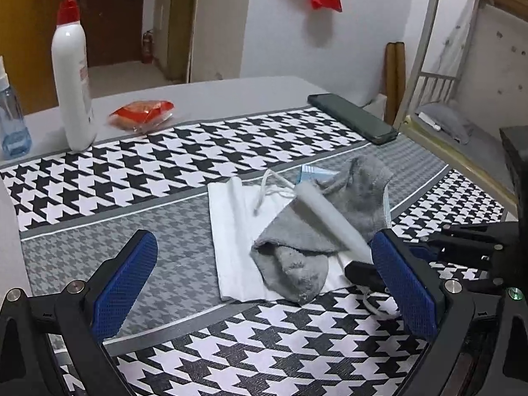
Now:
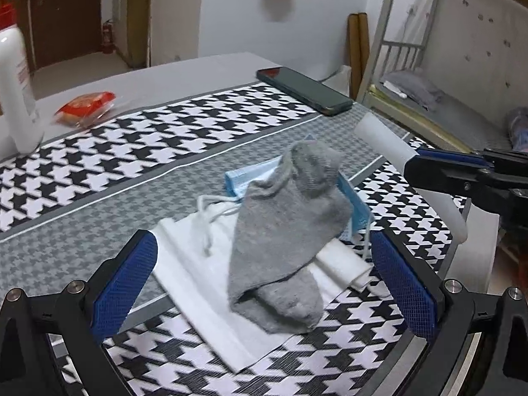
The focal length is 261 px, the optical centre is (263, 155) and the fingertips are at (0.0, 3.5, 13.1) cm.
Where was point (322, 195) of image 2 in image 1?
[365, 210]
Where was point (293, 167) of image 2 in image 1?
[349, 176]
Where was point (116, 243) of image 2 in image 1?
[180, 249]
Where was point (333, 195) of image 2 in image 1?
[373, 214]
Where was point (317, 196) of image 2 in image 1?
[360, 210]
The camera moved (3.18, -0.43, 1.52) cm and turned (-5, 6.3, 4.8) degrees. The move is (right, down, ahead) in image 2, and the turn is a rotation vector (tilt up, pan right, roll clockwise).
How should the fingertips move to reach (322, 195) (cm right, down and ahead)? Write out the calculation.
In image 1: (365, 210)
Lens distortion: too large to triangulate
Depth by eye ≈ 18.9 cm
Right of the camera ≈ 4.4 cm
Down from the camera ≈ 3.0 cm
From the fingertips = (right, down, depth) - fingertips = (4.4, 3.0, 18.9) - (0.0, 3.5, 13.1) = (4.4, -0.5, 5.8) cm
Between the fingers? no
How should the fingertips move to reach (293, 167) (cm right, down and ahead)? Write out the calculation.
In image 1: (349, 176)
Lens distortion: too large to triangulate
Depth by eye ≈ 20.1 cm
Right of the camera = (x - centre x) · depth / focal length = (293 - 263) · 20.1 / 261 = 2.3 cm
Down from the camera = (y - centre y) · depth / focal length = (167 - 155) · 20.1 / 261 = 0.9 cm
From the fingertips = (right, down, depth) - fingertips = (2.3, 0.9, 20.1) - (0.0, 3.5, 13.1) = (2.3, -2.6, 7.0) cm
Between the fingers? no
